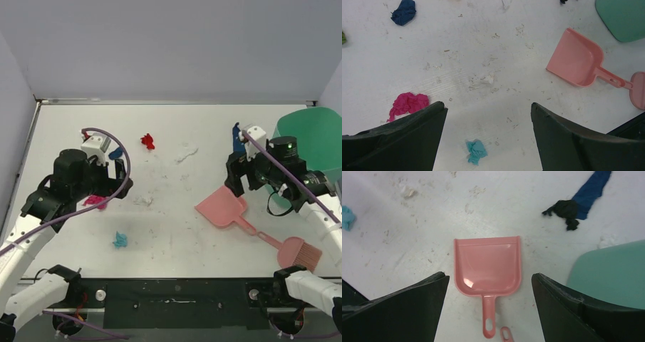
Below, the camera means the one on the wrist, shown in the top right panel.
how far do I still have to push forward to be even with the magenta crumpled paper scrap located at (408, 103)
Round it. 9 centimeters
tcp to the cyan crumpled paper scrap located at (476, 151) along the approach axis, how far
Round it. 2 centimeters
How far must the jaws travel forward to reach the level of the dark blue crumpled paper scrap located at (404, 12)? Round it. 24 centimeters
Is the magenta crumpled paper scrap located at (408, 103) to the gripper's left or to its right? left
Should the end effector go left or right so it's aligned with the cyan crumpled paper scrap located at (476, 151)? left
